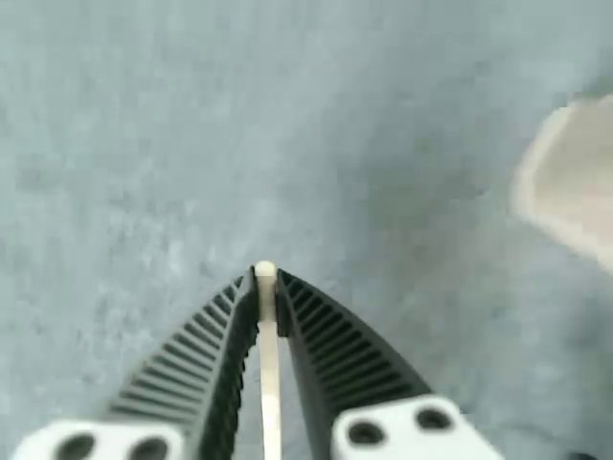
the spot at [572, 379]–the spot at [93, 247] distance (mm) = 273
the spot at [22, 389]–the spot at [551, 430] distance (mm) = 292
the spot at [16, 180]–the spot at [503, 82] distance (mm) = 265
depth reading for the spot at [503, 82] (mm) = 233
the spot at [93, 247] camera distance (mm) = 233
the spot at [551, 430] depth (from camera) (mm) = 242
